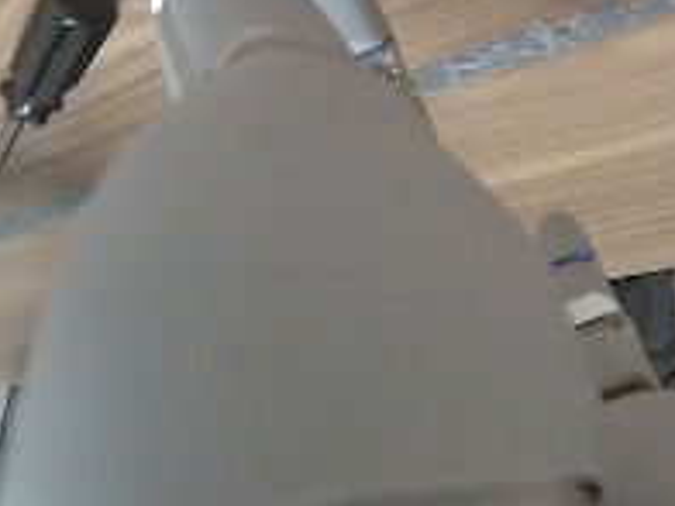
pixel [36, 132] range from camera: 37.6 centimeters.
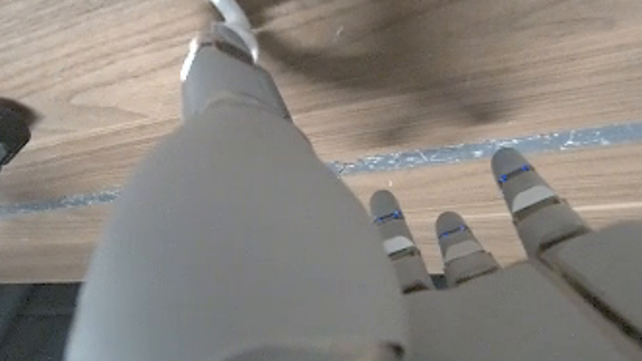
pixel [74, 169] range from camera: 30.1 centimeters.
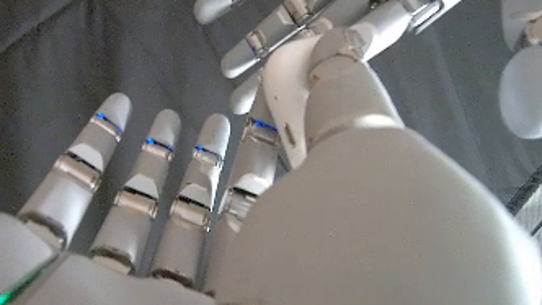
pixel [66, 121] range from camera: 44.3 centimeters.
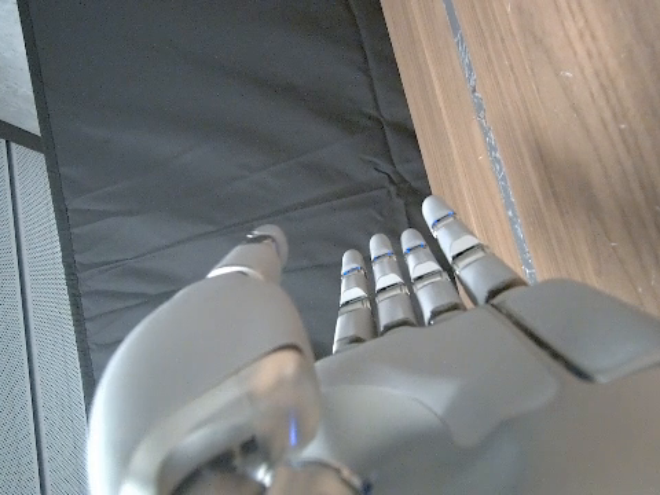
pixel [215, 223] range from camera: 63.5 centimeters.
